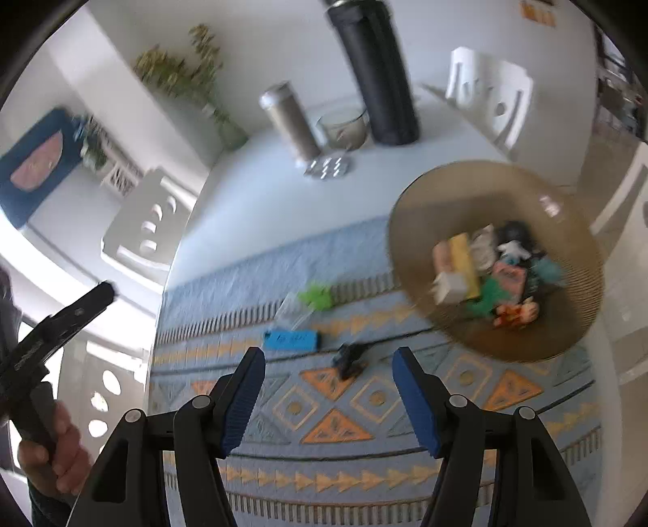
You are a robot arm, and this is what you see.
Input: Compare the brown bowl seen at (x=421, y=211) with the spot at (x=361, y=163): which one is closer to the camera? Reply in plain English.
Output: Checking the brown bowl seen at (x=421, y=211) against the spot at (x=361, y=163), the one with less depth is the brown bowl seen at (x=421, y=211).
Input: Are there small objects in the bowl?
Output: Yes, several
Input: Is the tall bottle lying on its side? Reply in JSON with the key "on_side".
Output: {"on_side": false}
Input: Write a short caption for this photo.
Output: Gripper over a table with small toys
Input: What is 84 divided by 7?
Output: 12
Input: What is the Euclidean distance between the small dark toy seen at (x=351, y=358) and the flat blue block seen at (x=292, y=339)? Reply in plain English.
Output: The 3D distance between the small dark toy seen at (x=351, y=358) and the flat blue block seen at (x=292, y=339) comes to 81 mm.
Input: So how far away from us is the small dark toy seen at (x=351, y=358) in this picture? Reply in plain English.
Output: The camera's distance to the small dark toy seen at (x=351, y=358) comes out to 258 mm.
